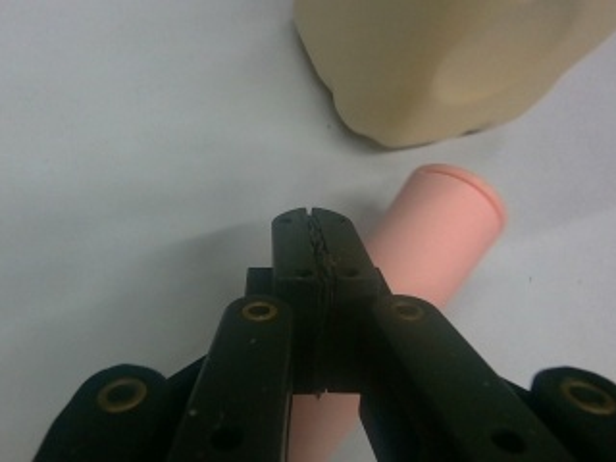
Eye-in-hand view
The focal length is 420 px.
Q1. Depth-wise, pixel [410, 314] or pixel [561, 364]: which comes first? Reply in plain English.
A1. The closer one is pixel [410, 314].

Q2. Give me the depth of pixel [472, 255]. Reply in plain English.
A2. I'd say 4.0 inches.

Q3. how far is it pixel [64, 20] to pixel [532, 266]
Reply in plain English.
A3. Around 7.8 inches.

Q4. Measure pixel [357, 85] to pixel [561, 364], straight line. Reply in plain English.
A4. Looks like 4.4 inches.

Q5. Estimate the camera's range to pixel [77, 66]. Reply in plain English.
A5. Depth: 5.8 inches.

